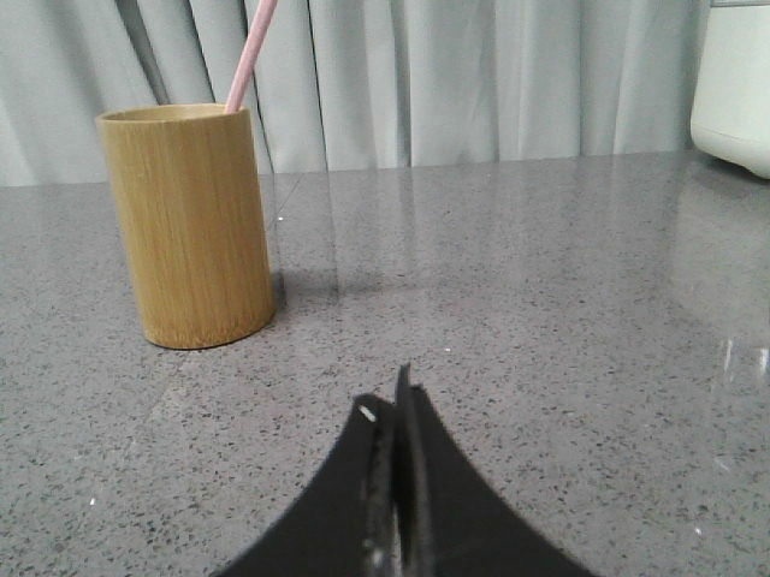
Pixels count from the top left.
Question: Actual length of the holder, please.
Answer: 149 mm.

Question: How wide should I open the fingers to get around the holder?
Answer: 76 mm.

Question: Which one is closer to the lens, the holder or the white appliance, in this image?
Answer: The holder.

